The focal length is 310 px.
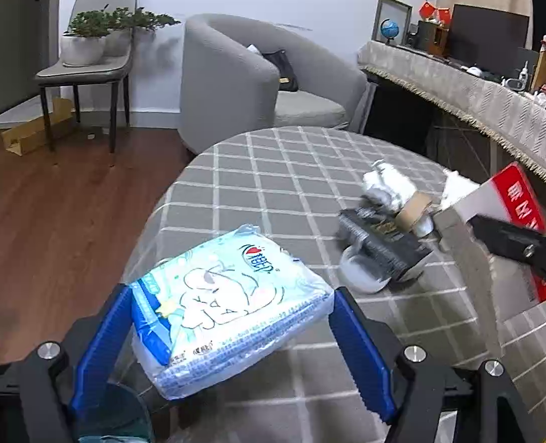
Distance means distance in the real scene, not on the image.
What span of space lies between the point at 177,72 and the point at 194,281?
163.5 cm

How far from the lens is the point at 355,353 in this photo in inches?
3.59

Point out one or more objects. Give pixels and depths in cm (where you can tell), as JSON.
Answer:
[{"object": "long draped counter", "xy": [509, 112]}, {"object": "round checked table", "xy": [284, 165], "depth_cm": 33.7}, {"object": "grey armchair", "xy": [247, 75], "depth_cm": 84.2}, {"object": "black wrapper", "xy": [379, 236], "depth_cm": 22.0}]

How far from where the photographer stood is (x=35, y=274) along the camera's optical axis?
0.687 meters

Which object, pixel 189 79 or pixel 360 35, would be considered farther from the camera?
pixel 360 35

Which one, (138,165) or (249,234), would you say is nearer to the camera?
(249,234)

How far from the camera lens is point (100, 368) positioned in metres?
0.071

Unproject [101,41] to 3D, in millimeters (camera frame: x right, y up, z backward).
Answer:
(-712, 778, -1007)

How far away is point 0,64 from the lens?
4.438 feet

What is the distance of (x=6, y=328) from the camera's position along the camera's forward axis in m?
0.531

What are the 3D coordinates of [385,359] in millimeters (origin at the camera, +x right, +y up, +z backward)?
(33, -39, -77)

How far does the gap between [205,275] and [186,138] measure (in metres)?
1.194

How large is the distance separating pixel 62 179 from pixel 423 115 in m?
1.878

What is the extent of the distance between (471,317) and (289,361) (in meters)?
0.160

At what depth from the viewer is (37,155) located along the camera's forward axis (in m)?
1.160

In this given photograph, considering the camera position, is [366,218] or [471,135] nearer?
[366,218]

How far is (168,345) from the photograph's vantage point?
9.2cm

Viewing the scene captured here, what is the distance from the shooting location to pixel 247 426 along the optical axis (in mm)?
123
